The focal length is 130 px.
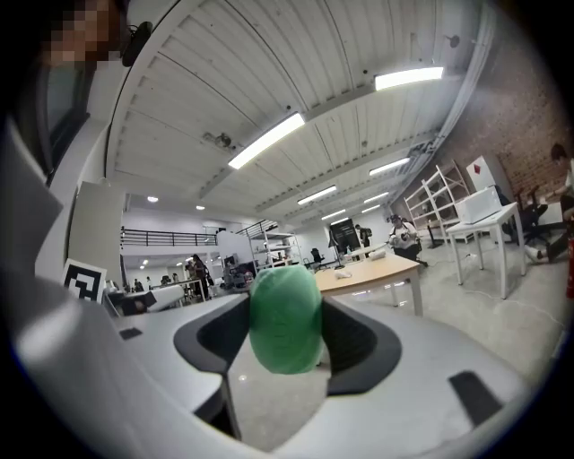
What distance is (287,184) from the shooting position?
3.642 metres

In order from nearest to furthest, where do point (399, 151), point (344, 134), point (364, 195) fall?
1. point (344, 134)
2. point (399, 151)
3. point (364, 195)

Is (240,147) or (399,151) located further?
(399,151)

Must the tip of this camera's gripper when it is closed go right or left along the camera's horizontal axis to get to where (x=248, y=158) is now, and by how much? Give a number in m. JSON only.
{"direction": "left", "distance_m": 0.543}

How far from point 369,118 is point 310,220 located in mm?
4687

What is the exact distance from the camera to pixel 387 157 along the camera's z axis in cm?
311.2

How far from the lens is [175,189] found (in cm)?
241.5

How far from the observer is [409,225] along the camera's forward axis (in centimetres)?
227.3

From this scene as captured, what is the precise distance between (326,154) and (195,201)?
319.9 cm

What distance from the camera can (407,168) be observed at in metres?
3.537

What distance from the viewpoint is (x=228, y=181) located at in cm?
285.4

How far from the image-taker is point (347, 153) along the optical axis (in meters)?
2.830

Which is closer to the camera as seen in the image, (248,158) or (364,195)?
(248,158)

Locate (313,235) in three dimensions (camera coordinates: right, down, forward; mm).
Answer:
(1307, 342, 6480)

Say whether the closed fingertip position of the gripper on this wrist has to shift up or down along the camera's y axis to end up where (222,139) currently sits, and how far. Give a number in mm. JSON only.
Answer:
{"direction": "up", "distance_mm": 1113}

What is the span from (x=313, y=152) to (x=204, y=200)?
9.087ft

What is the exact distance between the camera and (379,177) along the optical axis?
4.337 meters

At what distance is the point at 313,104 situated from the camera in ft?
4.981

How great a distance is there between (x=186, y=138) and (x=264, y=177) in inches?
71.78

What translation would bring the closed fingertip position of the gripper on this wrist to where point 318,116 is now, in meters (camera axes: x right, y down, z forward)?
(0.457, -1.606, 1.439)

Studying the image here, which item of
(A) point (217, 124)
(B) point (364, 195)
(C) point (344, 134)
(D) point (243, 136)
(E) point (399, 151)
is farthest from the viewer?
(B) point (364, 195)

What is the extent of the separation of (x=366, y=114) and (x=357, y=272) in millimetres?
2585

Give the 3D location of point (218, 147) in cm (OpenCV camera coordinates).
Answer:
(-110.0, -130.8, 186.2)

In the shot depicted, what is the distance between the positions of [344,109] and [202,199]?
3.257 metres

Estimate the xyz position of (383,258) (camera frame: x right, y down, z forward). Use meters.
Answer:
(1.082, 0.339, 1.306)

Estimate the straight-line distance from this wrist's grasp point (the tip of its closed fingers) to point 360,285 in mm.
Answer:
1008

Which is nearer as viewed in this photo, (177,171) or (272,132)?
(272,132)
